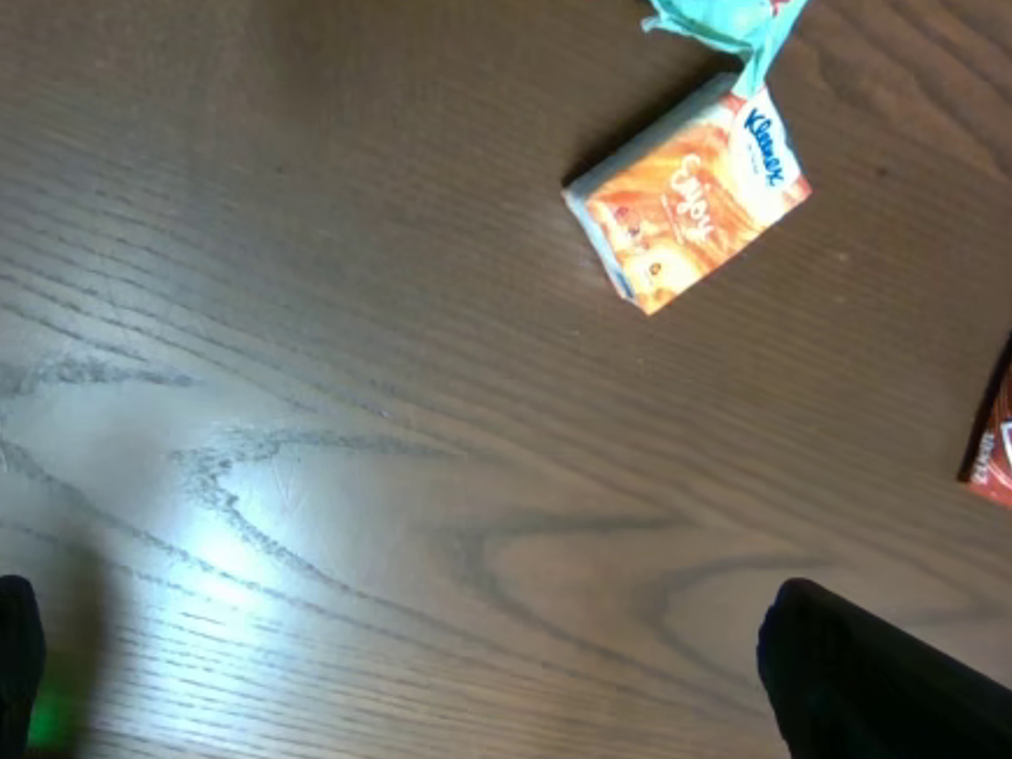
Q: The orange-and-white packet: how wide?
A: Roughly 75 mm.
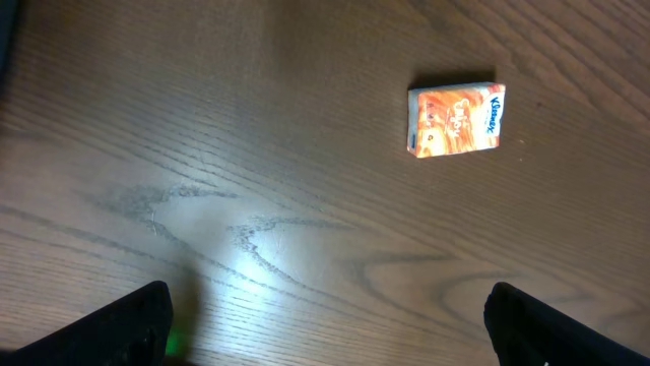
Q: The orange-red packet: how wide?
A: Roughly 54 mm.
